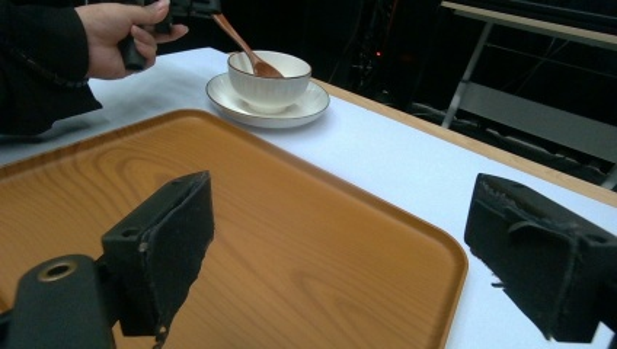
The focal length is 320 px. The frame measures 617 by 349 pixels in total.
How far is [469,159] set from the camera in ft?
1.465

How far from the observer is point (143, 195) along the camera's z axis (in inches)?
11.49

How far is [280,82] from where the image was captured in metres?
0.398

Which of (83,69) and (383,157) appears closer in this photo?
(83,69)

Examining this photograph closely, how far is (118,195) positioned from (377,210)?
245 mm

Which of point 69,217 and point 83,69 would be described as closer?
point 69,217

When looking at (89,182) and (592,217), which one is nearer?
(89,182)

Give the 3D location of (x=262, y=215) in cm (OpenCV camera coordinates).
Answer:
(-4.2, 3.9, 29.3)

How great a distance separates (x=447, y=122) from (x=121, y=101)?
1635 mm

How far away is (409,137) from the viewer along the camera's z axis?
47.6 centimetres

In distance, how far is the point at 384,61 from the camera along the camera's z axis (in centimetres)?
190.5

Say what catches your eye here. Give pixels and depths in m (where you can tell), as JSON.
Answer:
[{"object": "saucer", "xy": [309, 109], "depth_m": 0.466}, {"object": "tray", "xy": [219, 181], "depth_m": 0.324}, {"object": "spoon", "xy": [243, 47]}, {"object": "bowl", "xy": [268, 79], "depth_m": 0.393}]

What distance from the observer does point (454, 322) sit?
0.234m

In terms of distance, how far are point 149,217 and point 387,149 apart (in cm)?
39.8

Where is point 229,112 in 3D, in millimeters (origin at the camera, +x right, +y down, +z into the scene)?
(-102, -80, 411)

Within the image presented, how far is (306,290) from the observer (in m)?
0.235

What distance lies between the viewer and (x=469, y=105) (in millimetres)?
1665

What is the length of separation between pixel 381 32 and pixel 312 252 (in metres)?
1.834
